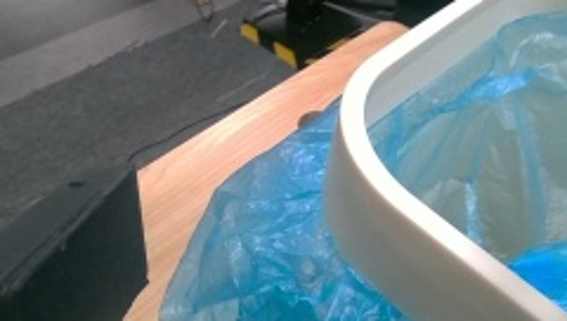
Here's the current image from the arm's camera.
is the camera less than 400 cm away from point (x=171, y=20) yes
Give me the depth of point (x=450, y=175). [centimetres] approx. 20.8 cm
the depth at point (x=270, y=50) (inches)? approx. 63.4 in
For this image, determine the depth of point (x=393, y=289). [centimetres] approx. 12.2 cm
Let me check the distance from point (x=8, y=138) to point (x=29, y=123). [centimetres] approx. 6.2 cm
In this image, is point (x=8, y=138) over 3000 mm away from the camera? no
